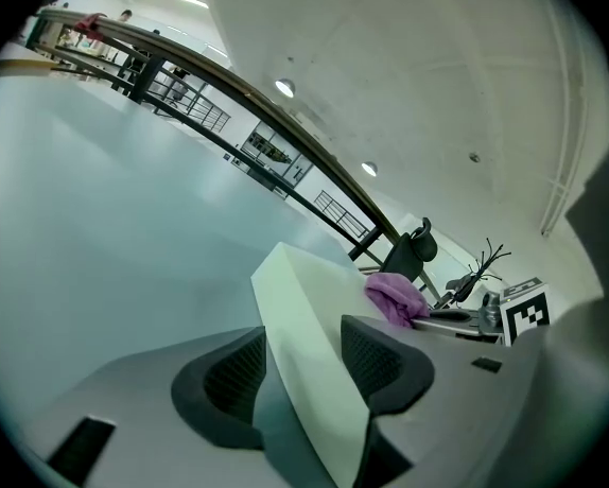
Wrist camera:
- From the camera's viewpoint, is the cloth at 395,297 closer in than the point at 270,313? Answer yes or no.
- No.
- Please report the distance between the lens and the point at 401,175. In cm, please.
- 398.1 cm.
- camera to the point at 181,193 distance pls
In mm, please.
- 183 mm.
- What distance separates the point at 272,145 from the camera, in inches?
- 227.9 in.
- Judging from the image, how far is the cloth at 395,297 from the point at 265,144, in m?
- 7.042 m.
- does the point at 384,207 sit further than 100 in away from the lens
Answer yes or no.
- Yes.
